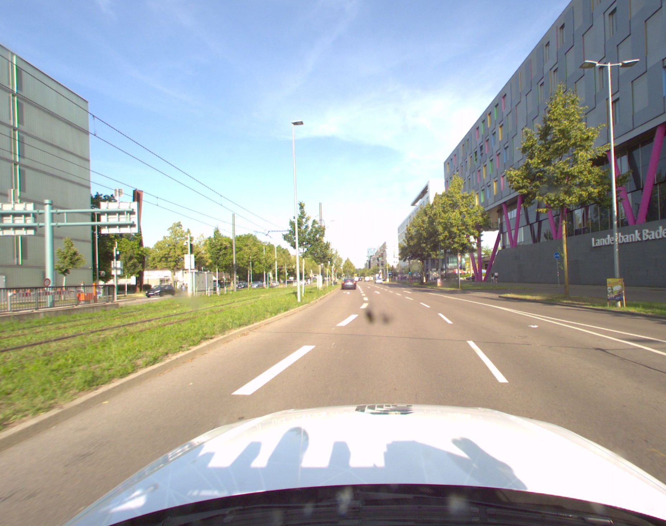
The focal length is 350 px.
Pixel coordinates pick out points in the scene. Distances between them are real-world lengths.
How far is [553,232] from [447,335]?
36.1 m

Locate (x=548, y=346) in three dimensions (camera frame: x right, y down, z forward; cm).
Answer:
(432, 164, 636)

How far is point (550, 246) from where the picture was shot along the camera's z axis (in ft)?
119

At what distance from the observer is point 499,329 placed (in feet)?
28.0

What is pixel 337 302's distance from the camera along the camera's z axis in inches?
765

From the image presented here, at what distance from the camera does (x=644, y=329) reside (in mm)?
7803

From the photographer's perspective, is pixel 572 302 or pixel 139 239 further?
pixel 139 239

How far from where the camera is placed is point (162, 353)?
6.54 meters

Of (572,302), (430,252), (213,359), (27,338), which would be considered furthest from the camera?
(430,252)

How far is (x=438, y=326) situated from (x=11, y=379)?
333 inches

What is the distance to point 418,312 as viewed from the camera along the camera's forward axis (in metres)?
13.1

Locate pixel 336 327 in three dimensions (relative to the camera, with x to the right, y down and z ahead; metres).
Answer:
(0.16, 1.80, 9.84)

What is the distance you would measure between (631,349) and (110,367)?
29.7 feet

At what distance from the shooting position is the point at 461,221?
36.5m

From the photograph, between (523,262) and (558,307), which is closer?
(558,307)

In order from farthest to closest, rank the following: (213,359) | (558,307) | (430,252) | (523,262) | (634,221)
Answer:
(430,252), (523,262), (634,221), (558,307), (213,359)

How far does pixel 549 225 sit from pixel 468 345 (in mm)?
41142

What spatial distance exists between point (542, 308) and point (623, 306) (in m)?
2.96

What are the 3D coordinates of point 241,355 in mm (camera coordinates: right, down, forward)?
(-1661, 1740, 6814)

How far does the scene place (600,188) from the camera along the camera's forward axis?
1700 cm

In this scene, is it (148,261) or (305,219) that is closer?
(305,219)

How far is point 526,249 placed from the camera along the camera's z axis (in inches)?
1654

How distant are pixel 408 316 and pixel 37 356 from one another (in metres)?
9.40
